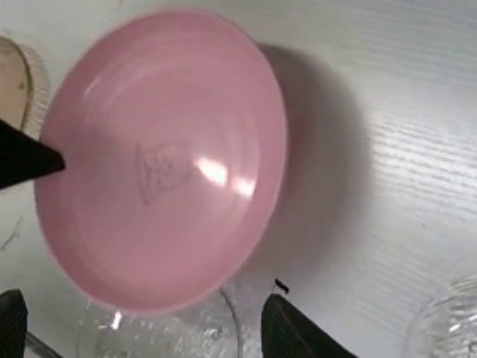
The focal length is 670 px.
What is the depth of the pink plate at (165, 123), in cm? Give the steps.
Real span ≈ 19.9 cm
Edge pixels: (146, 312), (178, 10)
Apparent span = √((178 - 146)² + (312 - 10)²) = 304 px
Depth = focal length × real span / apparent span = 670 × 19.9 / 304 = 43.9 cm
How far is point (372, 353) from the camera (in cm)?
39.7
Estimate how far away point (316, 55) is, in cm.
43.2
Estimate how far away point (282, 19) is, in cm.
44.9
